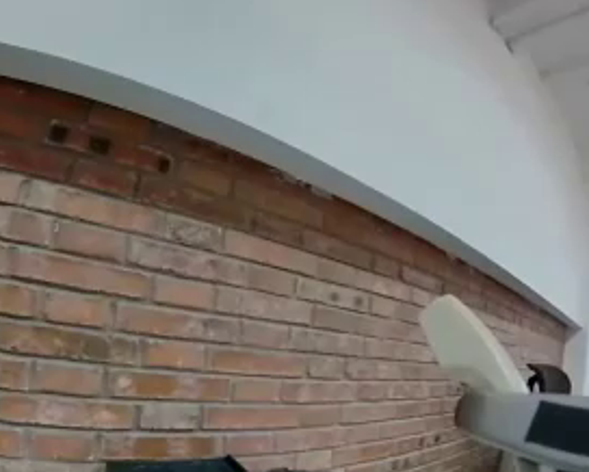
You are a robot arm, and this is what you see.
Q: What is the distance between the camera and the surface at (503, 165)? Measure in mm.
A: The camera is 1232 millimeters from the surface at (503, 165).
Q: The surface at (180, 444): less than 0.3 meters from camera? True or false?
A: false
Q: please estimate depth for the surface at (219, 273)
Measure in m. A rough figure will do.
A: I'd say 0.63 meters.
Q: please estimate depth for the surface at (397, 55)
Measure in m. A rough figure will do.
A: Close to 0.89 meters.
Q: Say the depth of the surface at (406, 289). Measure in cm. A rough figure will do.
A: Looks like 95 centimeters.
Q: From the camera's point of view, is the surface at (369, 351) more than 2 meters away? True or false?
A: false
